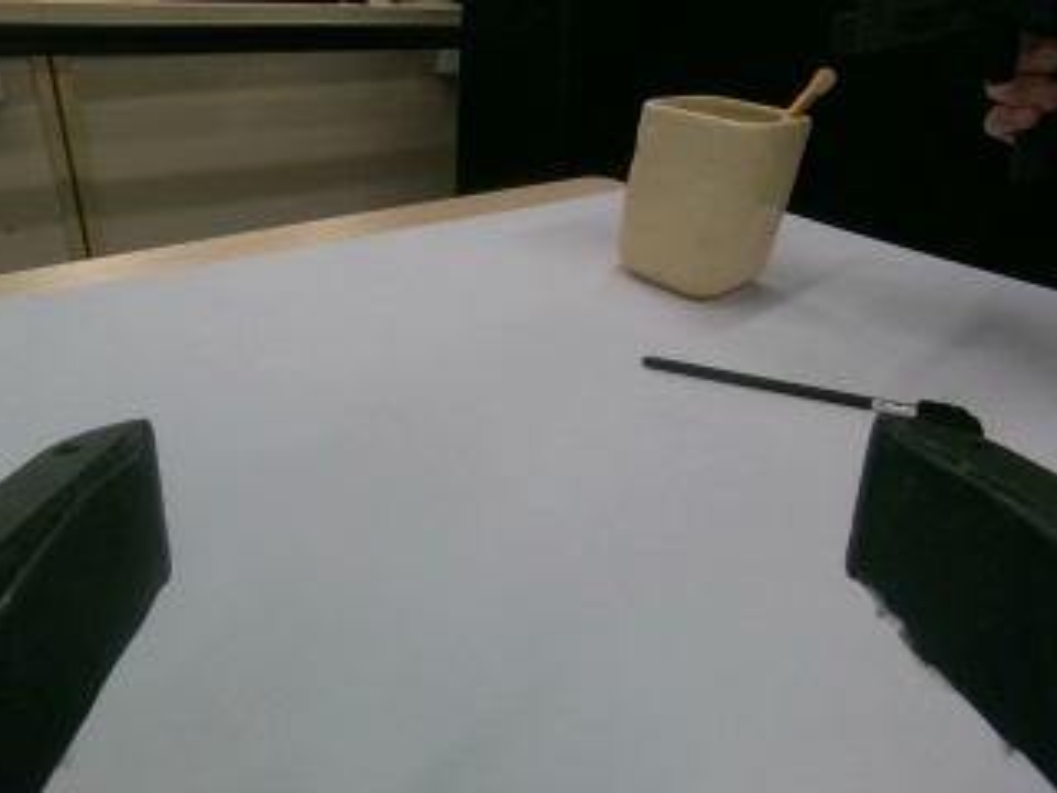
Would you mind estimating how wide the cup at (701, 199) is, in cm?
9.6

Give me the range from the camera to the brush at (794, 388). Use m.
0.366

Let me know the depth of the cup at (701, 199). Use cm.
43.0

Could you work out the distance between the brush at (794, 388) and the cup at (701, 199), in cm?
13.3

